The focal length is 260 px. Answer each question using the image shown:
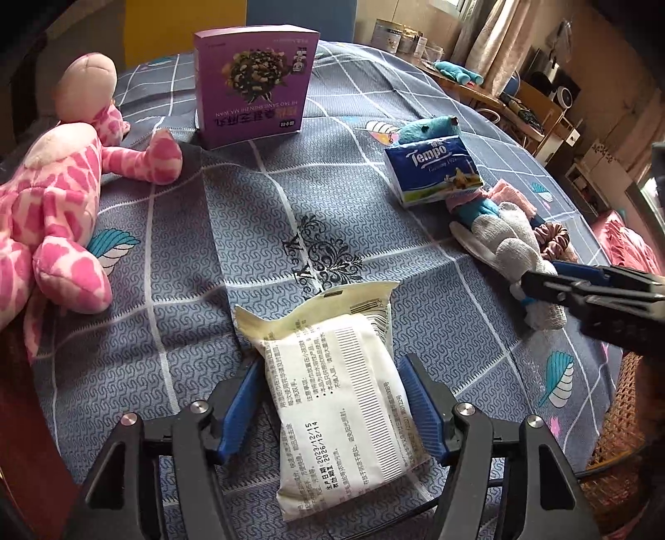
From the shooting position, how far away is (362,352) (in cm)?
10.7

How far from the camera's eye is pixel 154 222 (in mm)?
147

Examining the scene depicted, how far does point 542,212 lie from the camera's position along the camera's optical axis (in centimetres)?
28.2

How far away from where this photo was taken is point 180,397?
0.10 metres

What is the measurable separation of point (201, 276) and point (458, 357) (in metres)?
0.16

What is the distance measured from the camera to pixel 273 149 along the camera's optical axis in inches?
8.17

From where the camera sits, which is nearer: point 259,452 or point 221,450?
point 221,450

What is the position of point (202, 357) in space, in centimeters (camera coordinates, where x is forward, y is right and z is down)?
(11.3, -6.4, 3.4)

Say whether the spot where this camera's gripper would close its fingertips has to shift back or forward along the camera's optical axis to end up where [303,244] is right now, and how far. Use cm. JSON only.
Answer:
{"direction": "forward", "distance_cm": 2.7}

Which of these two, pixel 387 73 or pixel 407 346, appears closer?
pixel 407 346

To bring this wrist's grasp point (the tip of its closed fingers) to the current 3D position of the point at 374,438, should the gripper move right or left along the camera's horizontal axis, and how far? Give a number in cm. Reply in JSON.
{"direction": "right", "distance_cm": 1.8}

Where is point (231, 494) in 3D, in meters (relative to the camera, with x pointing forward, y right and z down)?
(0.084, -0.046, 0.096)

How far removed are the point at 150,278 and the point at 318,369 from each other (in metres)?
0.11

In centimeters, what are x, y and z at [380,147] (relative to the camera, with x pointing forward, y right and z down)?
(24.8, 5.6, -15.7)

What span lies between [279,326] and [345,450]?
6.2 cm

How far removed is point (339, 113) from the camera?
27.4 centimetres

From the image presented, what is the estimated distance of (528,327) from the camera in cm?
16.4

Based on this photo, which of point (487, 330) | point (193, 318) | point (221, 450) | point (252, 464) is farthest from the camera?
point (487, 330)

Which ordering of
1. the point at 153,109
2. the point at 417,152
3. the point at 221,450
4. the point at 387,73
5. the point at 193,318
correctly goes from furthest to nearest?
the point at 387,73 → the point at 153,109 → the point at 417,152 → the point at 193,318 → the point at 221,450

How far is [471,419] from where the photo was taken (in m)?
0.07

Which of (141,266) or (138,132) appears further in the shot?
(138,132)

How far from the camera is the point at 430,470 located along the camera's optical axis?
0.10 m

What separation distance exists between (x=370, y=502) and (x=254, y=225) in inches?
6.79

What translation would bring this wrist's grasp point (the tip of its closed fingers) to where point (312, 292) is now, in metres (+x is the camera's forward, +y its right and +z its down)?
(0.012, -0.010, -0.033)

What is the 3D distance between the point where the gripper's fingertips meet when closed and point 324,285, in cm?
4.1

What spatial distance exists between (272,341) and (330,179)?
15.0cm

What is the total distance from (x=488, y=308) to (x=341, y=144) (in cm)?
20.3
